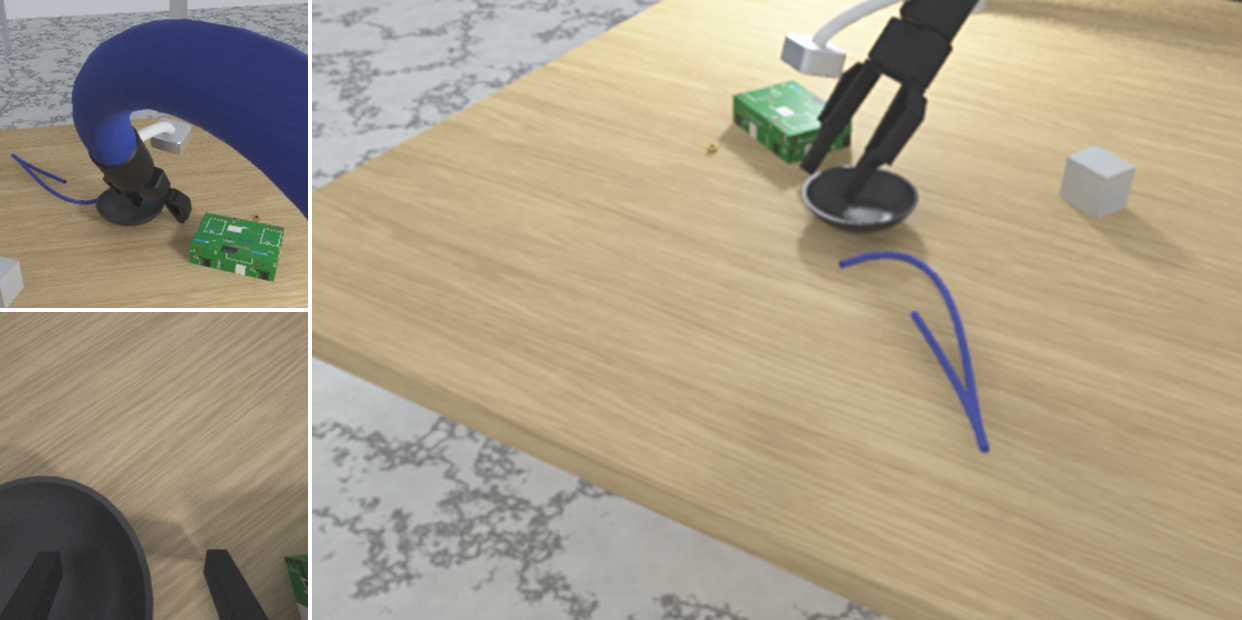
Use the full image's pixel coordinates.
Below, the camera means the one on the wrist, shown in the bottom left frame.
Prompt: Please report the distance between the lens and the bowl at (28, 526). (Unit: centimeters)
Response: 11.3 centimeters

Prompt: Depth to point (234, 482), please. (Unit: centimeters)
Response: 12.3 centimeters

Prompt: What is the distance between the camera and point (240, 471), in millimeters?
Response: 125 millimeters

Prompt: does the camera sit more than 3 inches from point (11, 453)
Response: yes

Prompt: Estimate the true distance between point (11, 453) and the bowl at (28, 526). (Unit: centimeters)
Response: 4.9 centimeters

